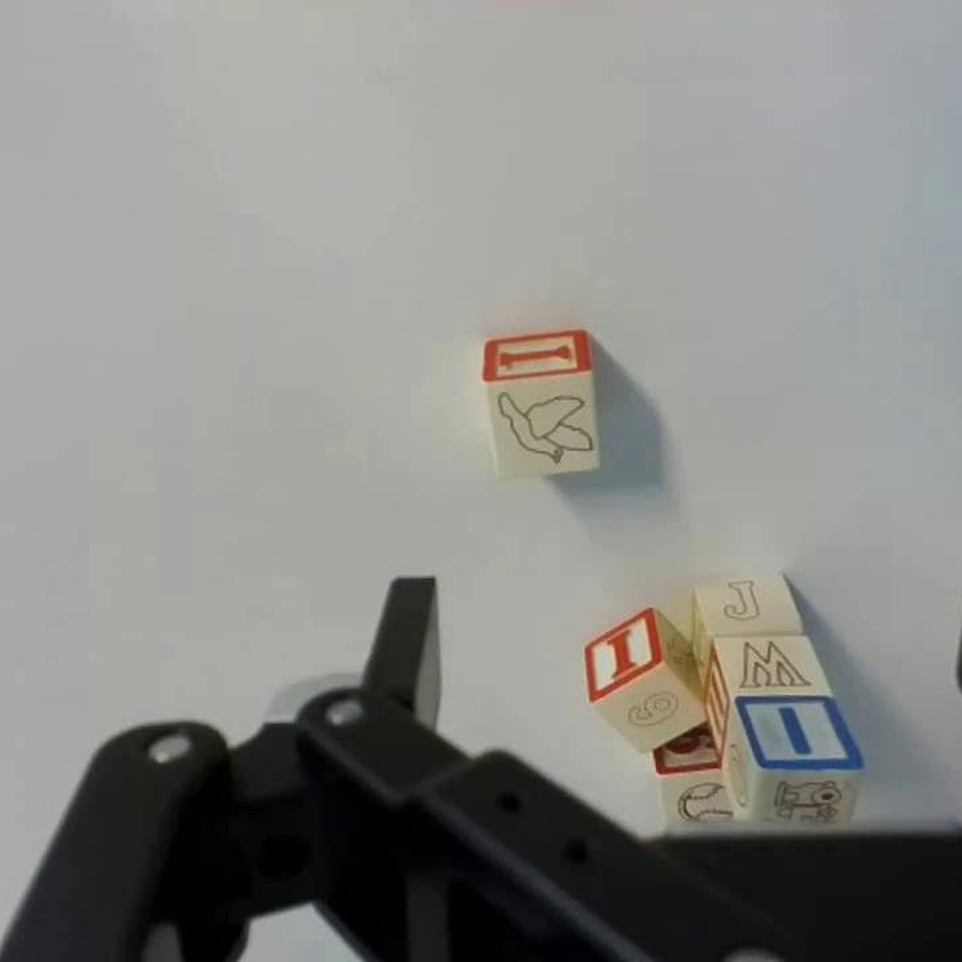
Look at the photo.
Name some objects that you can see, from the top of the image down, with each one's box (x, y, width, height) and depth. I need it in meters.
- wooden alphabet block: [482, 330, 118, 148]; 0.256 m
- wooden alphabet block: [691, 575, 113, 96]; 0.311 m
- wooden alphabet block: [584, 608, 121, 144]; 0.312 m
- wooden alphabet block: [709, 635, 123, 61]; 0.289 m
- wooden alphabet block: [720, 695, 143, 129]; 0.256 m
- wooden alphabet block: [653, 726, 79, 98]; 0.336 m

